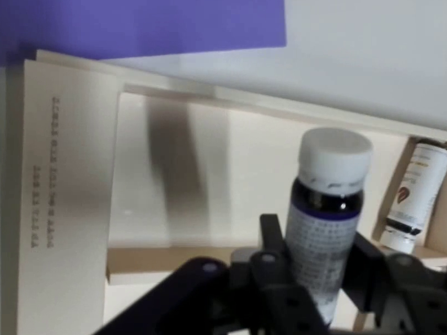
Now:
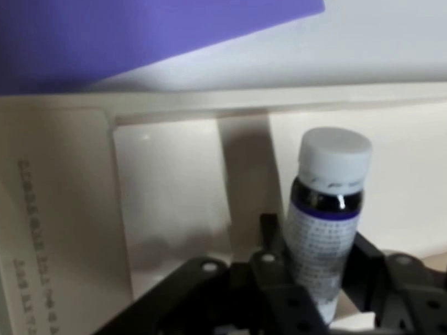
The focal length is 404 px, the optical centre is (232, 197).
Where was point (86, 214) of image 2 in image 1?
[90, 145]
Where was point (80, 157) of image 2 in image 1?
[95, 105]
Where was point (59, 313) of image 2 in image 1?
[56, 212]
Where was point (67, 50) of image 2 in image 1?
[94, 31]
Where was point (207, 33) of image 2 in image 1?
[197, 41]
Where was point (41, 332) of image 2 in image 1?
[41, 222]
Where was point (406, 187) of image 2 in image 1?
hidden
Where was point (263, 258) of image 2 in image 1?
on the gripper
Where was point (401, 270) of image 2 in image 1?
on the gripper
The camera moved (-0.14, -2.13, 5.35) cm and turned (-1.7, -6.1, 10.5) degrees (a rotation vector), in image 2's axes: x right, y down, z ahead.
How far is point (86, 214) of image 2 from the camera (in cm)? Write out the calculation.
Match in image 1: (90, 145)
Lens distortion: small
With the camera's turn undone = (90, 145) rotated by (1.7, 6.1, -10.5) degrees = (128, 157)
Shift in y = 157 - 214 = -57 px
Pixels from centre = 157 - 197 = -40 px
Depth = (focal length × move down - pixels from centre × move ahead) / shift = (404 × (-2.13) - (-40) × 5.35) / (-57) = (-860.52 - (-214)) / (-57) = -646.52 / (-57) = 11.3 cm
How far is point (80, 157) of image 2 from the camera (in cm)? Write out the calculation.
Match in image 1: (95, 105)
Lens distortion: small
With the camera's turn undone = (95, 105) rotated by (1.7, 6.1, -10.5) degrees = (126, 118)
Shift in x = 126 - 80 = 46 px
Pixels from centre = 126 - 232 = -106 px
Depth = (focal length × move right - pixels from centre × move ahead) / shift = (404 × (-0.14) - (-106) × 5.35) / 46 = (-56.56 - (-567.1)) / 46 = 510.54 / 46 = 11.1 cm
